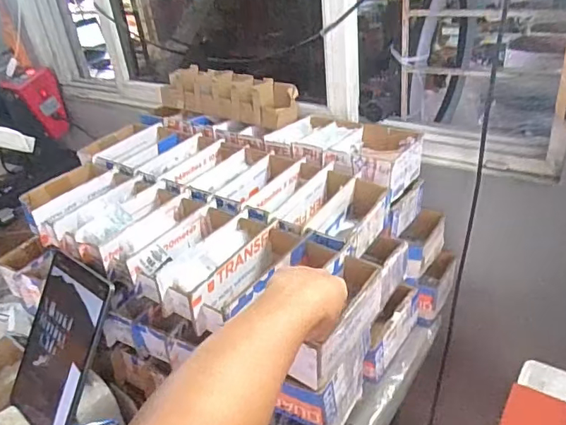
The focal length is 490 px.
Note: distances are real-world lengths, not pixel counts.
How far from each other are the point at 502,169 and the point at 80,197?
0.765m

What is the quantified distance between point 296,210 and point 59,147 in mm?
1193

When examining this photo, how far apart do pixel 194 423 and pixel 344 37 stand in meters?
0.827

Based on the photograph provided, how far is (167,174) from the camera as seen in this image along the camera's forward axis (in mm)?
908

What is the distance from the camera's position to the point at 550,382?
67.3 centimetres

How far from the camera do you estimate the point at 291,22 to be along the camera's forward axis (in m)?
1.852

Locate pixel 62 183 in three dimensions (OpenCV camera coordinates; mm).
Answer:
(-419, -54, 929)

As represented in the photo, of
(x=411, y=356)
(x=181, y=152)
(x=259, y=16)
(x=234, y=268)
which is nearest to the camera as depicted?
(x=234, y=268)

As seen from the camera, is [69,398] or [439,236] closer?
[69,398]

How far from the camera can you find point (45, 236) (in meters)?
0.841

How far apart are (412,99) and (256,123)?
0.367m

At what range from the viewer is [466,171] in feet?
3.033

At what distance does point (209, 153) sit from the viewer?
974mm

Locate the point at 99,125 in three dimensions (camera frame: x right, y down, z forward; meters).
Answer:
(-0.651, -0.308, 1.729)

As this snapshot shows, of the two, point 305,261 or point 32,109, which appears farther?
point 32,109

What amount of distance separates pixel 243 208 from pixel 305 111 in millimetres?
393

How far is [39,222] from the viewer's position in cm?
82.4

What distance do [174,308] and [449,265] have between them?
58.6 cm

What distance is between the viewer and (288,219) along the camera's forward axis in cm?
76.2

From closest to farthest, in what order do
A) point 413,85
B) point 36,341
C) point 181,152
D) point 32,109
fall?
point 36,341 < point 181,152 < point 413,85 < point 32,109

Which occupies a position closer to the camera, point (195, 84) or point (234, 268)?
point (234, 268)

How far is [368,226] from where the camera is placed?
716 mm

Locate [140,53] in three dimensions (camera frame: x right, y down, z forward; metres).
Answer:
(-0.430, -0.479, 1.471)
